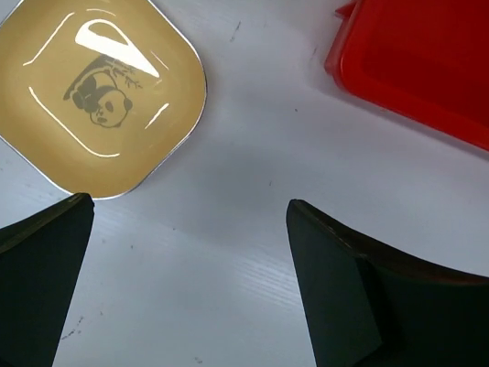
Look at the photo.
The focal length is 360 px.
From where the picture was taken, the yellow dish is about 279 mm away.
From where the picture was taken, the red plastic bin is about 282 mm away.
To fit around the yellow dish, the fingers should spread 143 mm.
